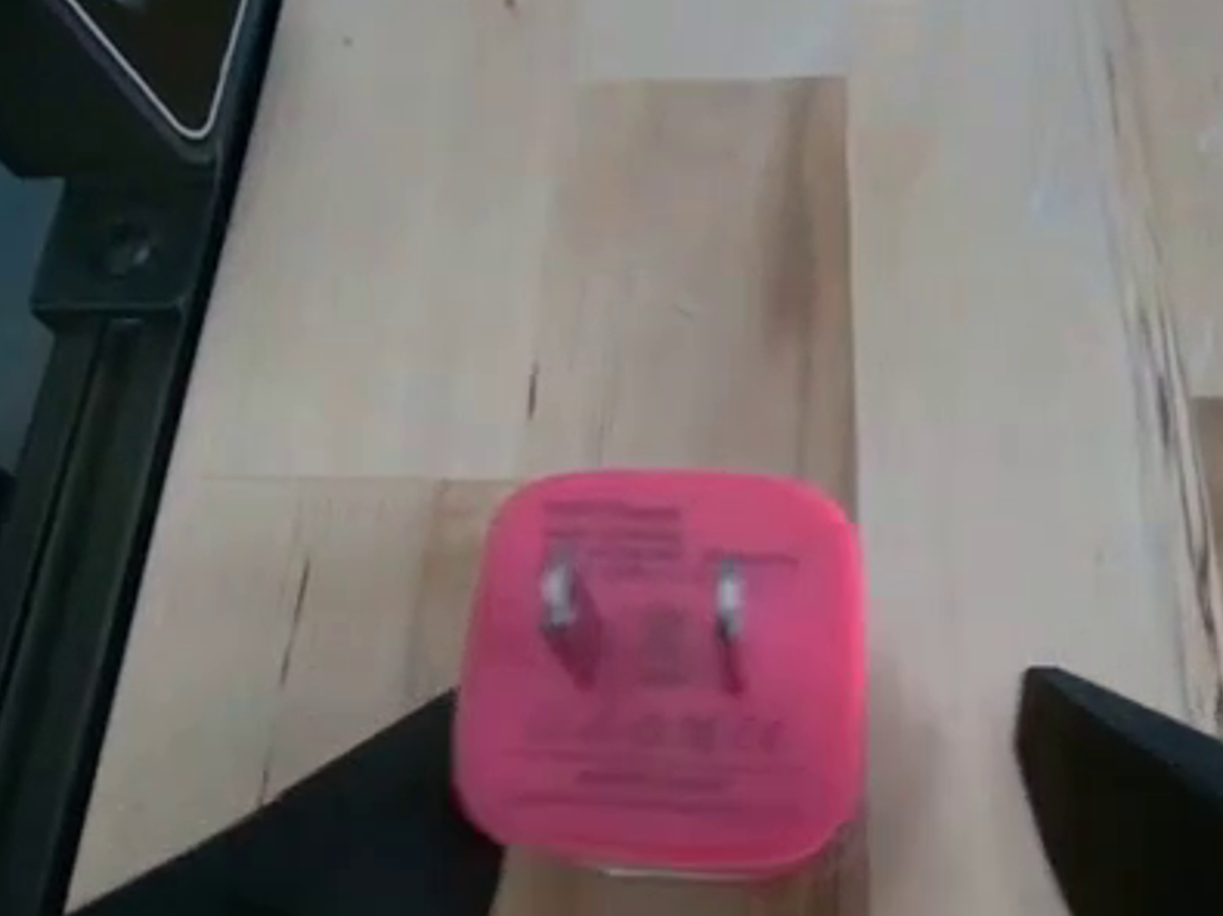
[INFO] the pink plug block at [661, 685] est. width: 3.4 centimeters
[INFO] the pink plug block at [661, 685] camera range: 8.3 centimeters
